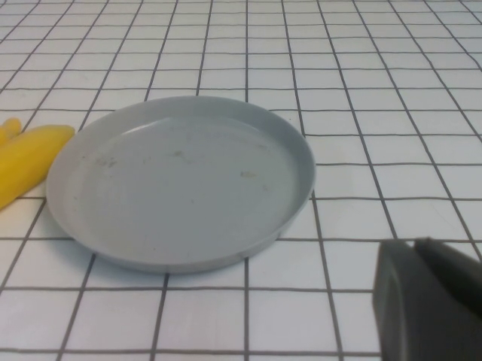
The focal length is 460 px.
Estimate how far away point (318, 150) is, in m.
0.399
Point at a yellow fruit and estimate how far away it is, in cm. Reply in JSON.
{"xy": [27, 156], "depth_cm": 34.8}
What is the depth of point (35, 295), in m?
0.280
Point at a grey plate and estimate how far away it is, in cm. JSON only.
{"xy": [183, 183], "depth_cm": 35.5}
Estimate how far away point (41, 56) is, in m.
0.540
